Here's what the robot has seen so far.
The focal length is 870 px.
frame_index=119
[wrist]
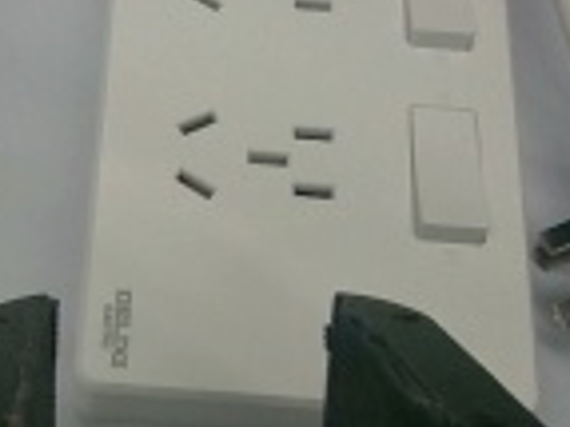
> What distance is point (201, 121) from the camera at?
Roughly 178 millimeters
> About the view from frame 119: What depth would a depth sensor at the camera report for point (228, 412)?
Roughly 163 millimeters
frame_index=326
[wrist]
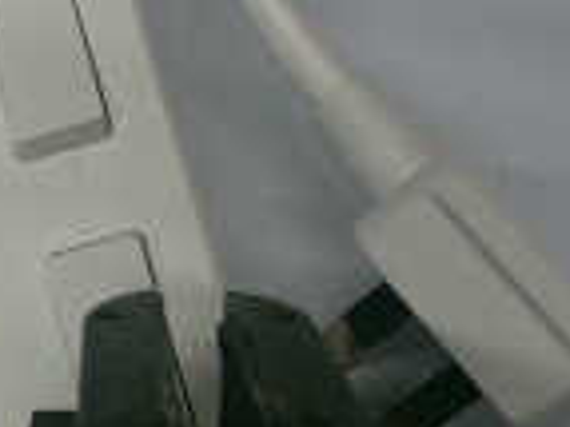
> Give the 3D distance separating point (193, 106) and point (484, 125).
Roughly 48 millimeters
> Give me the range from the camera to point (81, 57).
Roughly 125 millimeters
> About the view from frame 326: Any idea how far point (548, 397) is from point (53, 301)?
Roughly 62 millimeters
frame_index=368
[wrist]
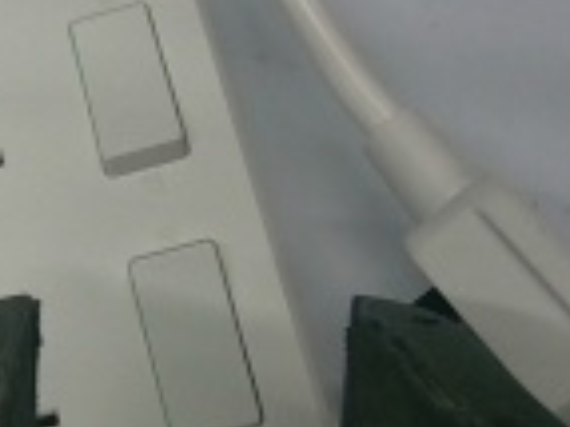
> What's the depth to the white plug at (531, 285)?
Roughly 124 millimeters
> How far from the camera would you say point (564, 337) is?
Roughly 123 millimeters
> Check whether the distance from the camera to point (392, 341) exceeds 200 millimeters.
No
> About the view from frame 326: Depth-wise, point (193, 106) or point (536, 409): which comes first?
Point (536, 409)
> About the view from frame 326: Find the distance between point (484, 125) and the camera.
Roughly 154 millimeters
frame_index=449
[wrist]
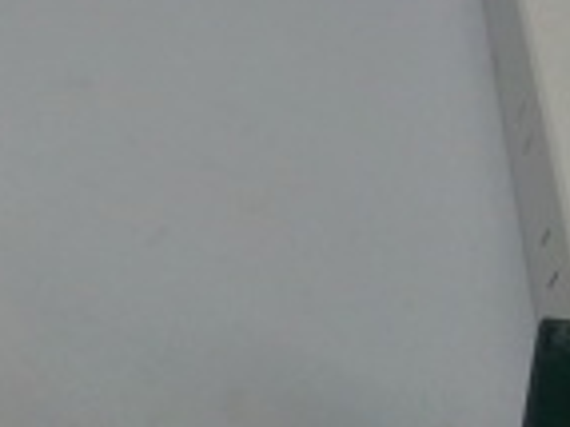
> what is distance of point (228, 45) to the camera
Roughly 291 millimeters
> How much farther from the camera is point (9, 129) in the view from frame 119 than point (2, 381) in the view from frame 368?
119 millimeters
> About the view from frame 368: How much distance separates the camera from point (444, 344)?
Roughly 91 millimeters
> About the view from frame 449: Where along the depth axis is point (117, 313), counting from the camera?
Roughly 219 millimeters
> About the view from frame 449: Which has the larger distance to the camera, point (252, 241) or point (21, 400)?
Point (252, 241)
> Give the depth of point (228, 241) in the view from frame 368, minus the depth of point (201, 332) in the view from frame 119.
-25 millimeters
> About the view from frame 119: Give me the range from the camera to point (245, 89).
Roughly 183 millimeters
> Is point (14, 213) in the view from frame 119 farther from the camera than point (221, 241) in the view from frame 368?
Yes
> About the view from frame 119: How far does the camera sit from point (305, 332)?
Roughly 163 millimeters
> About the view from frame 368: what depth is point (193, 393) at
Roughly 125 millimeters
